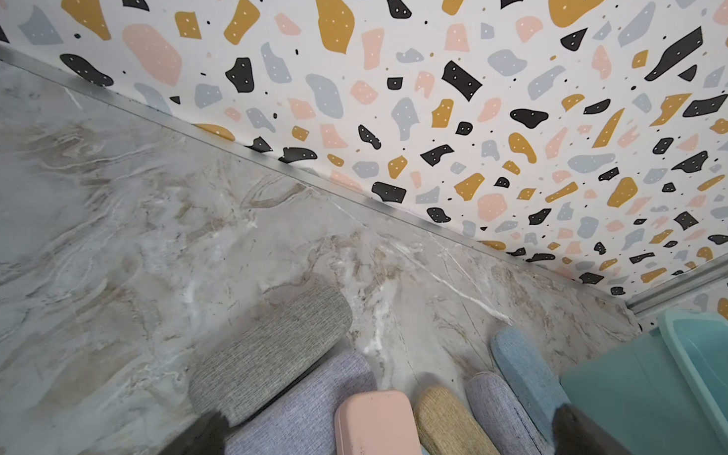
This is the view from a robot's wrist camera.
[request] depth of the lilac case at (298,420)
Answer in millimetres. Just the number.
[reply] 275
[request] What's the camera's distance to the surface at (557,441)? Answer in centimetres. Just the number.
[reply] 8.7
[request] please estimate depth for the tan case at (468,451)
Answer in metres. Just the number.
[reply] 0.323
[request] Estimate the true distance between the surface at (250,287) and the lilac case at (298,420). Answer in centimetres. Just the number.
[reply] 13.5
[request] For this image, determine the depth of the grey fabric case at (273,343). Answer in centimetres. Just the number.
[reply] 29.8
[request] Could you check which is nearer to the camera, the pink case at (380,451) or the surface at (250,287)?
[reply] pink case at (380,451)
